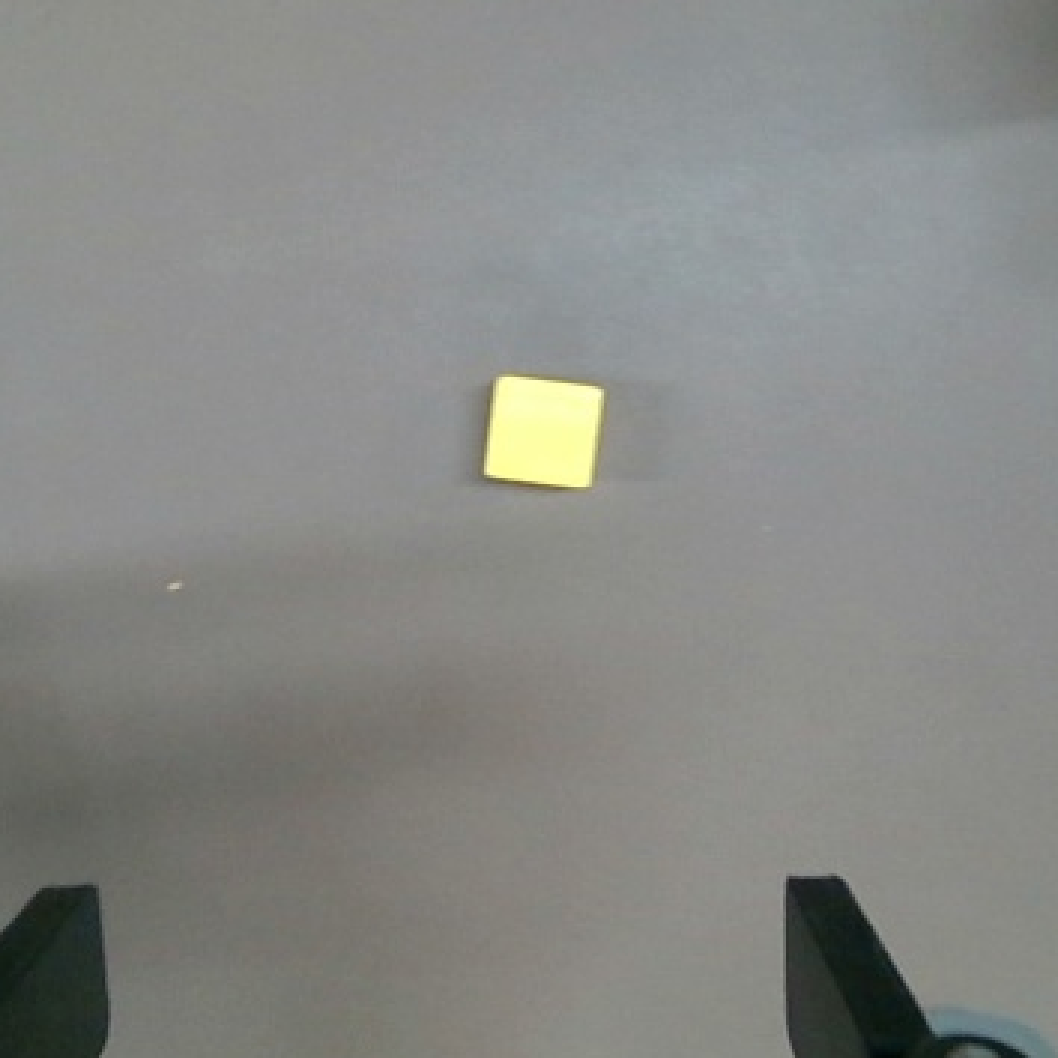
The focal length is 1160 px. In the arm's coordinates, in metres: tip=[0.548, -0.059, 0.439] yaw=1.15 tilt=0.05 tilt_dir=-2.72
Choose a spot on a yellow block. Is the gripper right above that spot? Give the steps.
Yellow block: pixel (545, 422)
Spot straight below the gripper: (526, 523)
Gap right in the image ≈ 0.011 m
Gap up in the image ≈ 0.054 m
Image right, in the arm's axes = (cos(yaw), sin(yaw)) = (cos(1.15), sin(1.15)) = (0.408, 0.913)
Image up, in the arm's axes = (-sin(yaw), cos(yaw)) = (-0.913, 0.408)
Move = gap right × image right + gap up × image up = 0.011 × (0.408, 0.913) + 0.054 × (-0.913, 0.408) = (-0.045, 0.032) m
Goal = tip + move = (0.548, -0.059) + (-0.045, 0.032) = (0.503, -0.027) m
Distance to move = √((-0.045)² + 0.032²) = 0.055 m
Lined up (within 0.02 m)? 0.055 ≥ 0.02, so no
